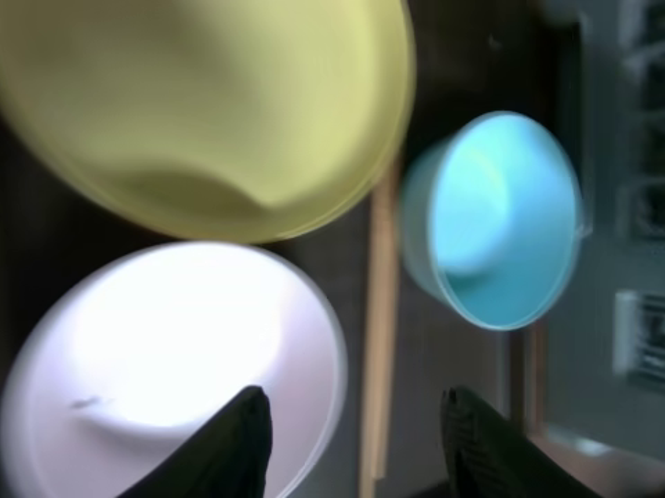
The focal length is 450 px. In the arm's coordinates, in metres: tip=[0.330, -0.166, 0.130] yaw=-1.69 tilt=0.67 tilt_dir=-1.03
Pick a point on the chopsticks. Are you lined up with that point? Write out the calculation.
Chopsticks: pixel (377, 318)
Going straight down, the gripper lands at: (198, 305)
Offset right in the picture ≈ 0.102 m
Offset up in the picture ≈ -0.018 m
Picture right, in the arm's axes = (cos(yaw), sin(yaw)) = (cos(-1.69), sin(-1.69)) = (-0.119, -0.993)
Picture up, in the arm's axes = (-sin(yaw), cos(yaw)) = (0.993, -0.119)
Move = offset right × picture right + offset up × picture up = 0.102 × (-0.119, -0.993) + (-0.018) × (0.993, -0.119) = (-0.030, -0.099) m
Goal = tip + move = (0.330, -0.166) + (-0.030, -0.099) = (0.300, -0.265) m
Length of the move = √((-0.030)² + (-0.099)²) = 0.103 m
Lined up (within 0.02 m)? 0.103 ≥ 0.02, so no
